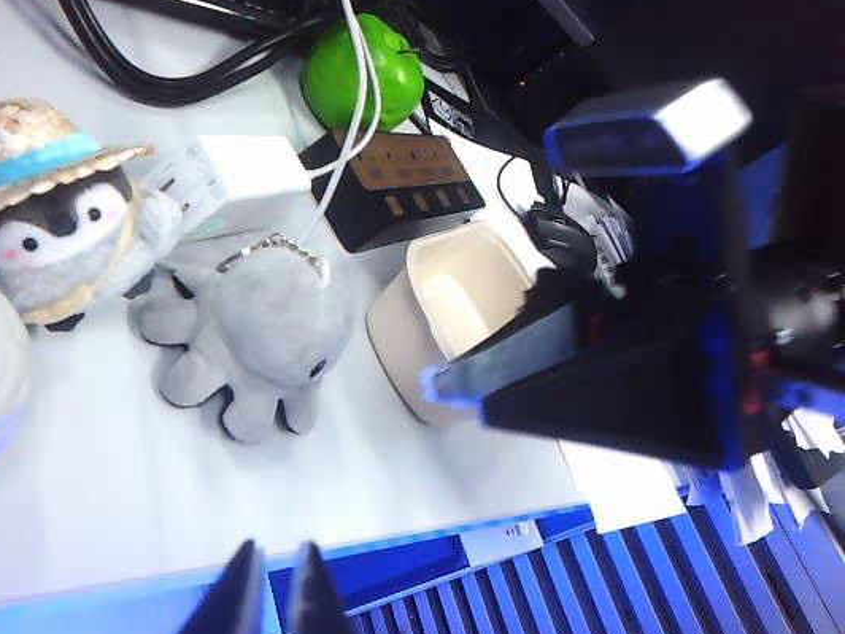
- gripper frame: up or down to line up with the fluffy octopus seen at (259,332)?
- Down.
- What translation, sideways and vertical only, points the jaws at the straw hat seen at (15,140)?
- Left 86 mm, up 11 mm.
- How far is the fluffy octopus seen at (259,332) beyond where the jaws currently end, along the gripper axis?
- 160 mm.
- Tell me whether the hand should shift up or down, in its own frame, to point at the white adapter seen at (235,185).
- Down.
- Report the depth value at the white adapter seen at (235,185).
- 304 mm.
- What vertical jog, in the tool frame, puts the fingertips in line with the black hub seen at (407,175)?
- Down 105 mm.
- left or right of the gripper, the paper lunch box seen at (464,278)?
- Right.
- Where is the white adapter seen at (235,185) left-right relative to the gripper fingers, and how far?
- Left 41 mm.
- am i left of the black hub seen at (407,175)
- Yep.
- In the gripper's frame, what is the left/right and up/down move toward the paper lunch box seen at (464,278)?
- Right 88 mm, down 182 mm.
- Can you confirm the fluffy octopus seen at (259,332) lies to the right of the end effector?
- Nope.
